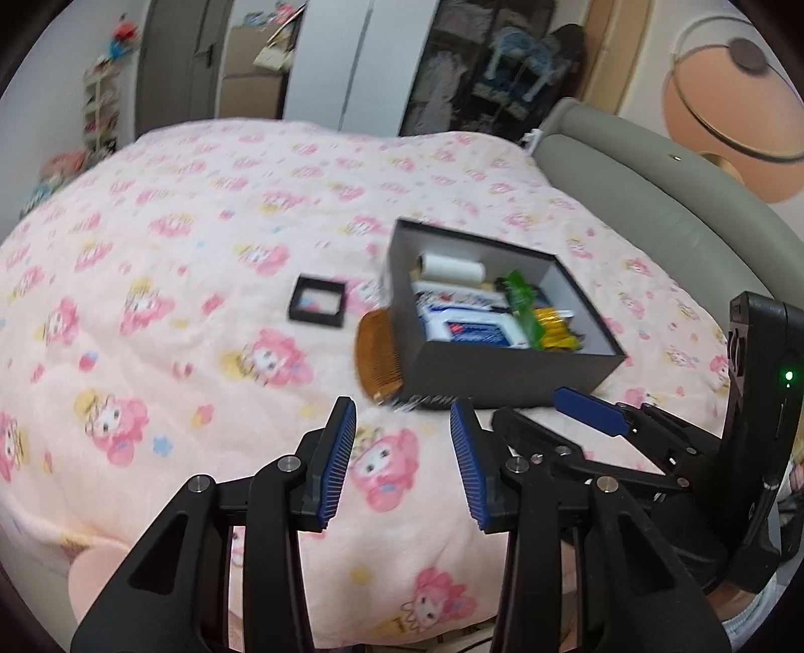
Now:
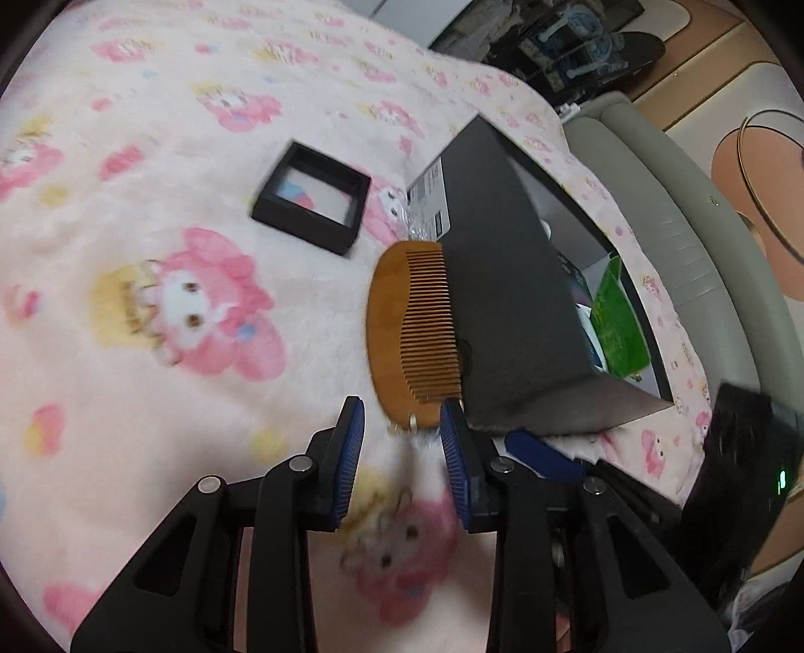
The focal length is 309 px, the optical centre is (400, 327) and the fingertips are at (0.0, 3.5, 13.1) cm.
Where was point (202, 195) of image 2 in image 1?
[262, 314]
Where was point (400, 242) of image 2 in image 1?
[368, 313]
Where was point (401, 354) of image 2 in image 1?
[371, 368]
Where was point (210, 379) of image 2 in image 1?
[280, 387]
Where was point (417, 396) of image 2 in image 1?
[379, 383]
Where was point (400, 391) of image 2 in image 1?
[372, 384]
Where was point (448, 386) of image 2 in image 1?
[393, 376]
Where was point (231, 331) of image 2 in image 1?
[288, 368]
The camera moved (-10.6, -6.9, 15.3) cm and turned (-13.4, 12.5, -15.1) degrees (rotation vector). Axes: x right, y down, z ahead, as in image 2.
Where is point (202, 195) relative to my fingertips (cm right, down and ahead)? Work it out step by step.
Same point in image 1: (262, 314)
Lens distortion: too large to triangulate
Depth ≈ 14.3 cm
Right of the camera ≈ -11.7 cm
Down from the camera ≈ -7.8 cm
Offset = (right, down, depth) - fingertips = (-11.7, -7.8, 14.3) - (0.0, 3.5, 13.1) = (-11.7, -11.3, 1.2) cm
Is that point where the fingertips would close? no
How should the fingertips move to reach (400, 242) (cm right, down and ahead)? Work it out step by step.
Same point in image 1: (368, 313)
Lens distortion: small
Without the rotation = (368, 313) rotated by (13.4, -12.5, 15.1) degrees = (310, 218)
Parallax in x = 310 - 400 = -90 px
Pixels from centre = 310 - 400 = -90 px
Depth = (focal length · move right - pixels from centre · move ahead) / parallax = (309 · (-10.6) - (-90) · 15.3) / (-90) = (-3275.4 - (-1377)) / (-90) = -1898.4 / (-90) = 21.1 cm
Right of the camera ≈ 0.0 cm
Down from the camera ≈ -6.0 cm
Offset = (right, down, depth) - fingertips = (0.0, -6.0, 21.1) - (0.0, 3.5, 13.1) = (0.0, -9.5, 8.0) cm
Is that point where the fingertips would close? no
